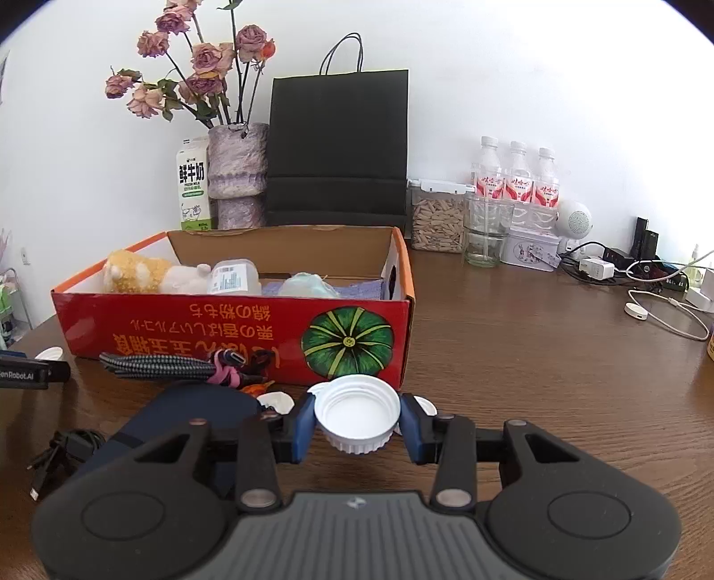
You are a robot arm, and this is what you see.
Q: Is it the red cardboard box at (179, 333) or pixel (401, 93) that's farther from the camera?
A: Pixel (401, 93) is the more distant one.
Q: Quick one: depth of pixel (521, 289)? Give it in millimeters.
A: Somewhere near 431 millimeters.
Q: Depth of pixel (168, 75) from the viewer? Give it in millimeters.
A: It's roughly 561 millimeters from the lens.
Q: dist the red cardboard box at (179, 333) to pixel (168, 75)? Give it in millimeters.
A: Estimated: 804 millimeters.
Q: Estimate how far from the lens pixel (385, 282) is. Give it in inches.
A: 14.9 inches from the camera.
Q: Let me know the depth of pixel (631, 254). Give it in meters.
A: It's about 0.587 meters away.
